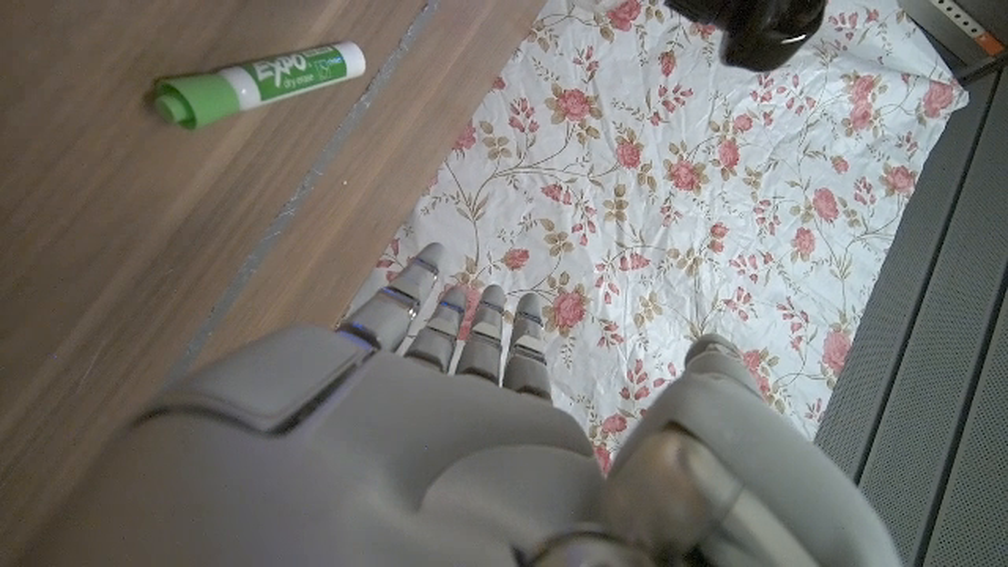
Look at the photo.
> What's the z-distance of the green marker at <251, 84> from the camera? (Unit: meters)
around 0.169 meters
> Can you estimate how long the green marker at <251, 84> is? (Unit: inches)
around 4.5 inches
